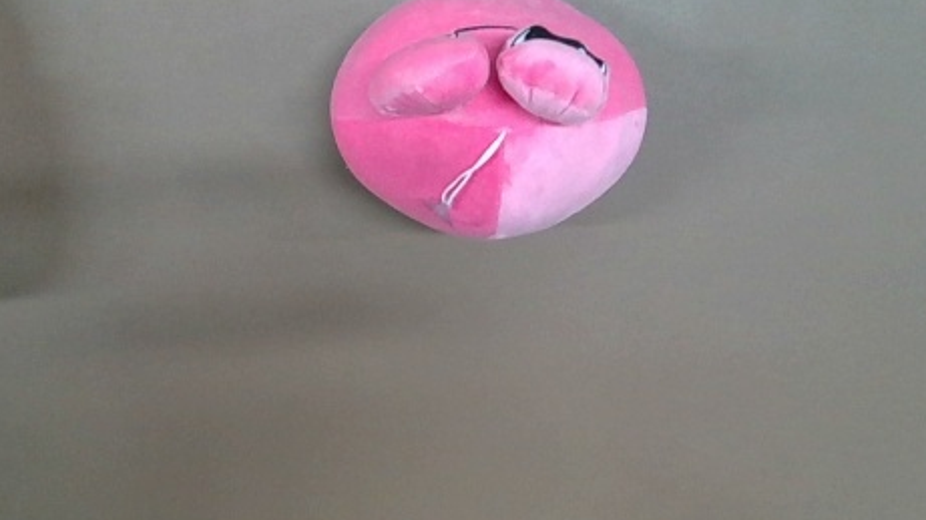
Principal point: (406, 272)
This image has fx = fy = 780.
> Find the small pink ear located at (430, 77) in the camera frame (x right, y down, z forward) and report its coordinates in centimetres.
(1.1, -8.9, 35.3)
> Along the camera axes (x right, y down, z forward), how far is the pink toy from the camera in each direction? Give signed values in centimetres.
(4.2, -8.2, 39.3)
